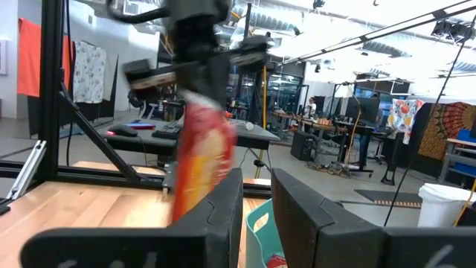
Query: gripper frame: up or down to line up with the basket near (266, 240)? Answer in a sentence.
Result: In the tool frame, the vertical direction toward the basket near (266, 240) is down.
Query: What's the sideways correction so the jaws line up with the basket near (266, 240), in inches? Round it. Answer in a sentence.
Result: Measured sideways from the fingers, the position of the basket near (266, 240) is 2 inches to the right.
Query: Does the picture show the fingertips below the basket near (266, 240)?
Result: No.
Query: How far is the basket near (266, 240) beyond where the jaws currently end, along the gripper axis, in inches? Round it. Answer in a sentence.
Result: The remaining forward travel before the fingers are even with the basket near (266, 240) is 10 inches.
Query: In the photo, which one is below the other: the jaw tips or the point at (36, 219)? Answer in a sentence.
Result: In the photo, the point at (36, 219) is below the jaw tips.
